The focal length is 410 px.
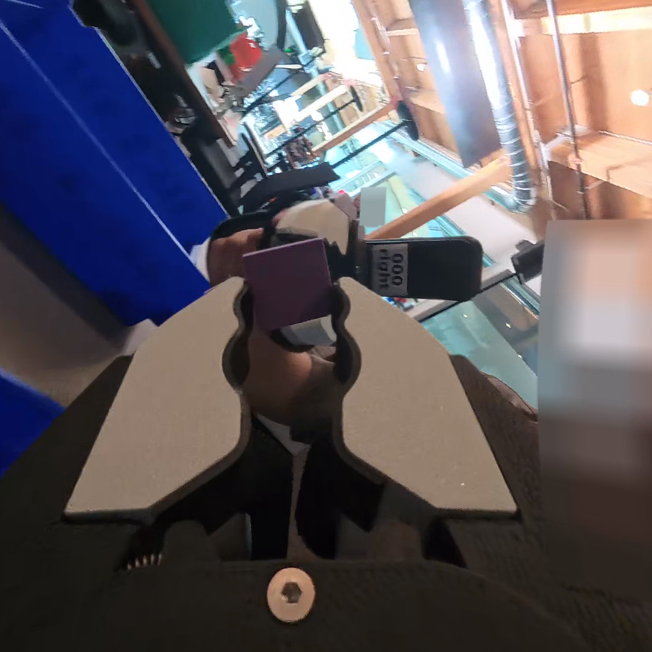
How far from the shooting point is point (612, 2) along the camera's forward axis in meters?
2.84

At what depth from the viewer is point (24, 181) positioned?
30.2 centimetres

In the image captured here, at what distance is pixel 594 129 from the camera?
413.5 cm

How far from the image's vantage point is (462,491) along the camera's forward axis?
0.07 m

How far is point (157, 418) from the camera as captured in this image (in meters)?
0.08

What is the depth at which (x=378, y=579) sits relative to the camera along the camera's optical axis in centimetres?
5.2

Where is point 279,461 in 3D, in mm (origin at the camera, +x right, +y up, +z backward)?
(-54, -149, -455)

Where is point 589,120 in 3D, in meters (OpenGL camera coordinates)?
(2.530, 2.012, -4.125)

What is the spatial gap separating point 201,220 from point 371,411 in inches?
20.15

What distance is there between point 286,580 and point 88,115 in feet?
1.80

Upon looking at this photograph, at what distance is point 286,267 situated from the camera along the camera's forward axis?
0.13m

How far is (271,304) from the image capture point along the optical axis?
0.424ft

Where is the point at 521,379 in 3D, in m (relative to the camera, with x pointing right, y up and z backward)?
(2.119, -0.573, -4.702)

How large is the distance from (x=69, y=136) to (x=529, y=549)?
14.10 inches

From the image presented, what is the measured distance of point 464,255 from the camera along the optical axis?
0.29 metres
